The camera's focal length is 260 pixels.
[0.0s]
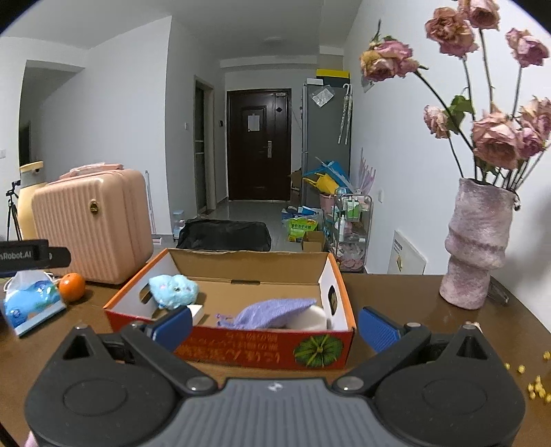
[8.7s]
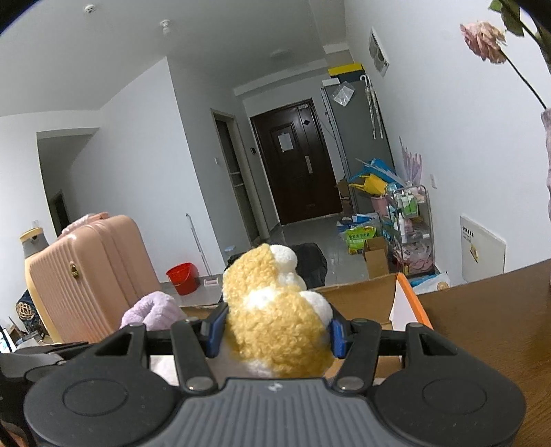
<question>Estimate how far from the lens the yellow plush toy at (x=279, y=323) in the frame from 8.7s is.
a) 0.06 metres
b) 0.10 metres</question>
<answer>b) 0.10 metres</answer>
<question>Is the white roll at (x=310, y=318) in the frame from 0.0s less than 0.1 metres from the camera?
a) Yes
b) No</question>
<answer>b) No</answer>
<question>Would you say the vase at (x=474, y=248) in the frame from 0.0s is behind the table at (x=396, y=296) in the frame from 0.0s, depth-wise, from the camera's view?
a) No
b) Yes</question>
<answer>a) No</answer>
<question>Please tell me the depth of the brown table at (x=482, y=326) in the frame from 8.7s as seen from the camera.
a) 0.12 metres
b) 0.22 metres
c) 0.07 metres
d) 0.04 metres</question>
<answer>b) 0.22 metres</answer>
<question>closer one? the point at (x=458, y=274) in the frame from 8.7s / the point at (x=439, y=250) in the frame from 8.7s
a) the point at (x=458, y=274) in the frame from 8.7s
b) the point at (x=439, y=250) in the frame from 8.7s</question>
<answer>a) the point at (x=458, y=274) in the frame from 8.7s</answer>
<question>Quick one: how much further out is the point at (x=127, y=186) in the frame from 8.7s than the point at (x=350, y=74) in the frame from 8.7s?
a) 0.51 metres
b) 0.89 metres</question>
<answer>a) 0.51 metres</answer>
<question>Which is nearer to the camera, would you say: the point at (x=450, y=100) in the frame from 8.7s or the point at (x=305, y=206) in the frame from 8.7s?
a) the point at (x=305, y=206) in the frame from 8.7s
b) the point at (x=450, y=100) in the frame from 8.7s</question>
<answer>b) the point at (x=450, y=100) in the frame from 8.7s</answer>
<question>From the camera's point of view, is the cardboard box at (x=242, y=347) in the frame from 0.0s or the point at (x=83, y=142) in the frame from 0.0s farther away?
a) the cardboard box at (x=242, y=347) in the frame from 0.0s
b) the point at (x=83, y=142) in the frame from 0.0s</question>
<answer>b) the point at (x=83, y=142) in the frame from 0.0s</answer>
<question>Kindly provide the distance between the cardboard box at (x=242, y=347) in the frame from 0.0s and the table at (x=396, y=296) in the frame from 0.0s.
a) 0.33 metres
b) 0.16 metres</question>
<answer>a) 0.33 metres</answer>
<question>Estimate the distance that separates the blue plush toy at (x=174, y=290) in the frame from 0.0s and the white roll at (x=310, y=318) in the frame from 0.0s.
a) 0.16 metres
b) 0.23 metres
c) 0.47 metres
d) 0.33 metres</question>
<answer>b) 0.23 metres</answer>
